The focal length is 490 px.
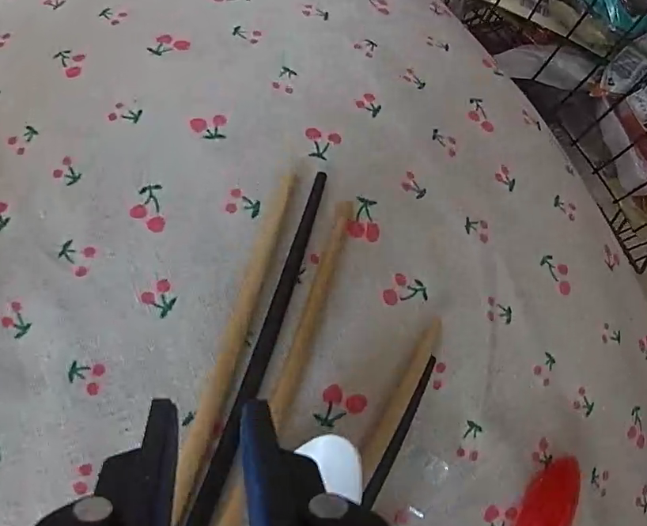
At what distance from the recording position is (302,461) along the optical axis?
0.092m

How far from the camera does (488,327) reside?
0.567ft

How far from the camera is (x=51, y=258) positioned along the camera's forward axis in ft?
0.457

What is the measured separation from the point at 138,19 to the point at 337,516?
0.202 metres

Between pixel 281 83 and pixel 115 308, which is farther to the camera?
pixel 281 83

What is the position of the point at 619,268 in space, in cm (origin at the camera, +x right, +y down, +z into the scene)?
(14.4, 0.0, 20.2)

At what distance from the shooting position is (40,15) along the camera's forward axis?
17.1 centimetres

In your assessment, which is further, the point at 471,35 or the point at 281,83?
the point at 471,35

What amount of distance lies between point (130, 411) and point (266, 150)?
102 mm

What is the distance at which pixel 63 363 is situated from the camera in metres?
0.129

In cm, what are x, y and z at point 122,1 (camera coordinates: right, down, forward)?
(-8.4, -12.2, 18.5)

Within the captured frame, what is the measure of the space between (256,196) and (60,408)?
96mm

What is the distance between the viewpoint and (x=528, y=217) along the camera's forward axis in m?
0.196

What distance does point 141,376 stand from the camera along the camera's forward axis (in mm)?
135

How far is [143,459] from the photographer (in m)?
0.085

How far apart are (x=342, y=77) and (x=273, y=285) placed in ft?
0.324

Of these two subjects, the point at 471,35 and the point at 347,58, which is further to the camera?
the point at 471,35

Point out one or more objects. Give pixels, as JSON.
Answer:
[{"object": "wire rack", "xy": [618, 129]}]
